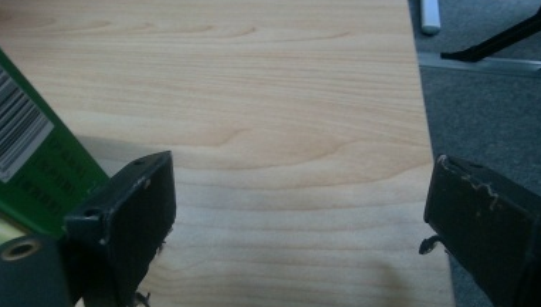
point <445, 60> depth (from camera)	43.3 inches
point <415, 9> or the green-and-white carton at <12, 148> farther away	point <415, 9>
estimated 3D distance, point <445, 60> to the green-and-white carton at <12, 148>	50.2 inches
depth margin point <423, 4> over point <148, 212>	46.9 inches
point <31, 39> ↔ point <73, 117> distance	4.4 inches
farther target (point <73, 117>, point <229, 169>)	point <73, 117>
